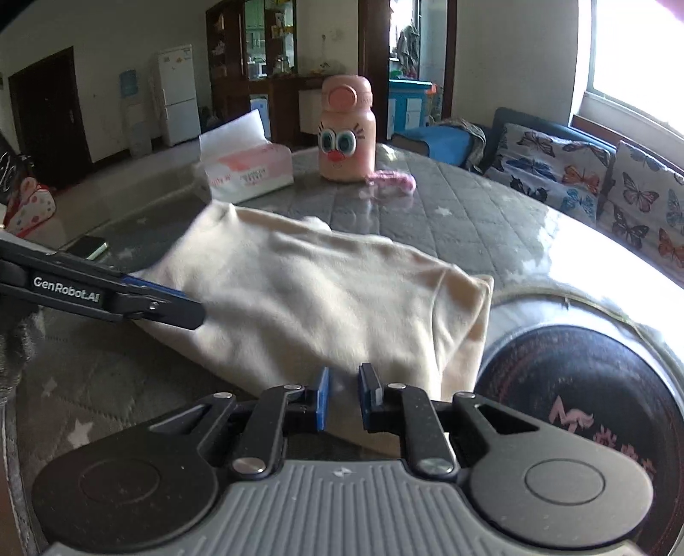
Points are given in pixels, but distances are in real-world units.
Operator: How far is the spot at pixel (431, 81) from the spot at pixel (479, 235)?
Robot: 158.8 inches
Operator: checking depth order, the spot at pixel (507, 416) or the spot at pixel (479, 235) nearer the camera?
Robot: the spot at pixel (507, 416)
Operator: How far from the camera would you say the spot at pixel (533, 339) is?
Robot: 8.4 inches
